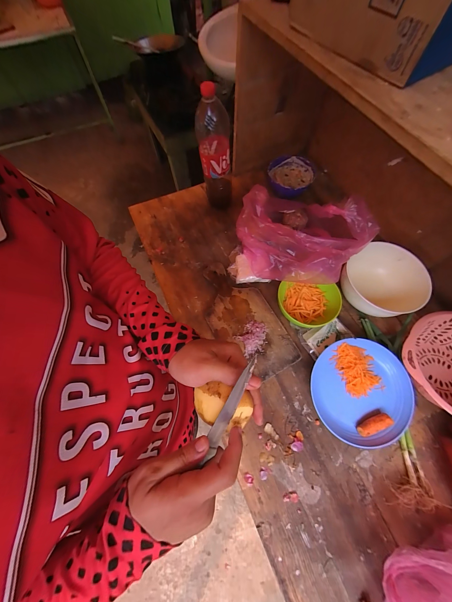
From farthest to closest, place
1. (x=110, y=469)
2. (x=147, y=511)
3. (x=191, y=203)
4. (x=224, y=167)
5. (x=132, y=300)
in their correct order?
1. (x=191, y=203)
2. (x=224, y=167)
3. (x=132, y=300)
4. (x=110, y=469)
5. (x=147, y=511)

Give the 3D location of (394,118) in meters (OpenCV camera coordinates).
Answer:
(0.224, -0.243, 0.300)

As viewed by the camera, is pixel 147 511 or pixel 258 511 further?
pixel 258 511

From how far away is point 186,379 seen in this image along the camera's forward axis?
256 millimetres

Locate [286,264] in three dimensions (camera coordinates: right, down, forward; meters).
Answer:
(0.146, -0.087, 0.542)

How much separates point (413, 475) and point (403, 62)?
710 millimetres

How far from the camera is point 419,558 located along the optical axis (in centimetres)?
35.0

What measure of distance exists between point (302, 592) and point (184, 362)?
1.661 ft

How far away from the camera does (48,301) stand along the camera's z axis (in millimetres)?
193

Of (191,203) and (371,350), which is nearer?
(371,350)

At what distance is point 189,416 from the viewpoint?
16.10 inches

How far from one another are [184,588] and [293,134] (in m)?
1.83

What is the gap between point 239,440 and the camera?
0.23 metres

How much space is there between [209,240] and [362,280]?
459 mm

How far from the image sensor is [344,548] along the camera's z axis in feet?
1.40

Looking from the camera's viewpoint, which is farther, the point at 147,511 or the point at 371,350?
the point at 371,350

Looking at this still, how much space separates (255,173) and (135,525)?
3.052 ft

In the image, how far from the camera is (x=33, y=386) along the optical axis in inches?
6.87

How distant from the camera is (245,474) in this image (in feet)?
1.55

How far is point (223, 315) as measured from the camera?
1.967 ft

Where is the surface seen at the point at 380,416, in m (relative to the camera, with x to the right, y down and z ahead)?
(0.337, 0.252, 0.492)

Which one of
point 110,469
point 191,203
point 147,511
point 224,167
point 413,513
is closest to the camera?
point 147,511

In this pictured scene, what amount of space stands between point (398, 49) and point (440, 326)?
54.8cm
